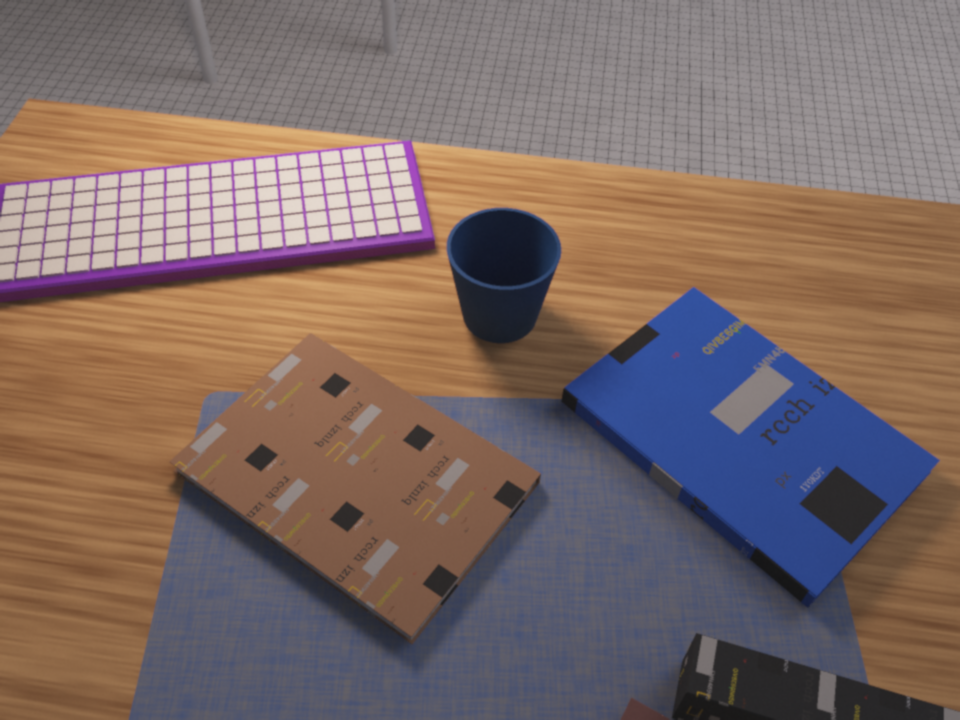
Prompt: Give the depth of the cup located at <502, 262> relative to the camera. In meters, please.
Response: About 0.749 metres from the camera.

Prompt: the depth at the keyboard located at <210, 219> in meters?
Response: Around 0.790 metres.

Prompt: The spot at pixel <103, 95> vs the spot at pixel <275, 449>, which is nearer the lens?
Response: The spot at pixel <275, 449> is closer.

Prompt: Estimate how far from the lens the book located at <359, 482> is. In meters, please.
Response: Approximately 0.638 metres.

